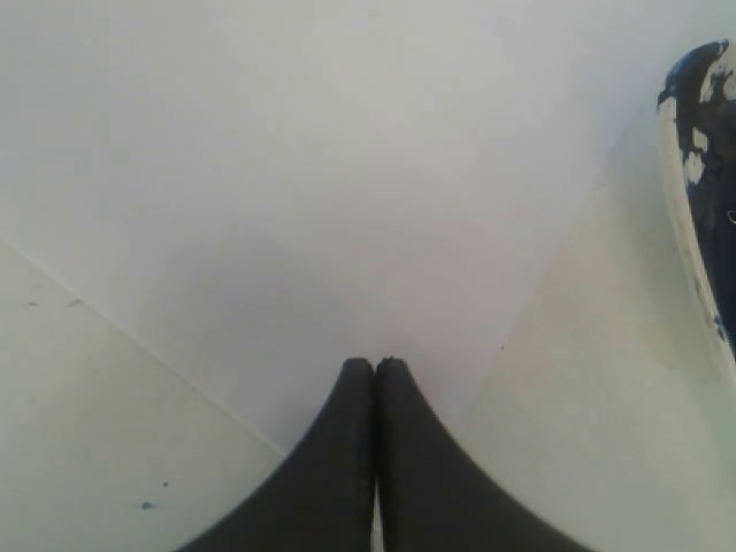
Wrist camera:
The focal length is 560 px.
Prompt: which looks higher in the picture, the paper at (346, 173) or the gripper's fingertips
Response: the paper at (346, 173)

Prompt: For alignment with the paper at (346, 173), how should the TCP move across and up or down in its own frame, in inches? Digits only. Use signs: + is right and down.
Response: -0.3, -1.6

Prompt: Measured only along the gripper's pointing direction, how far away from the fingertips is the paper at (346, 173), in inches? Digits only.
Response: 1.7

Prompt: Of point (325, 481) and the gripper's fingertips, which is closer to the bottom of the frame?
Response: point (325, 481)

